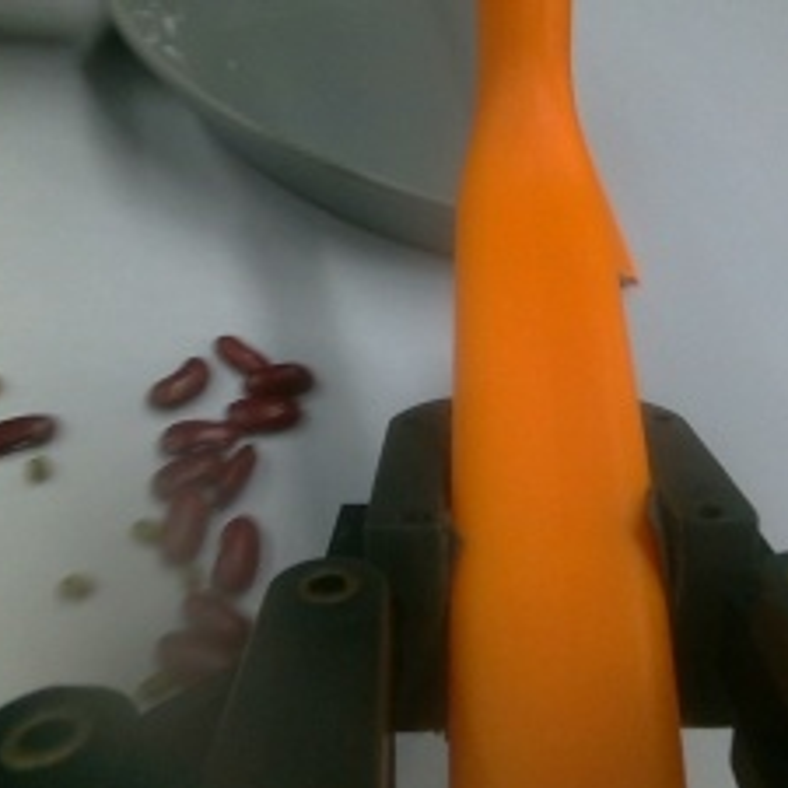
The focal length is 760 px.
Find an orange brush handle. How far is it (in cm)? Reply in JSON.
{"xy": [565, 747], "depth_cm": 6.8}
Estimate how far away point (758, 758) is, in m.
0.069
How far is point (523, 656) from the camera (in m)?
0.072
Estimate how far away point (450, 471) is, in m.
0.089
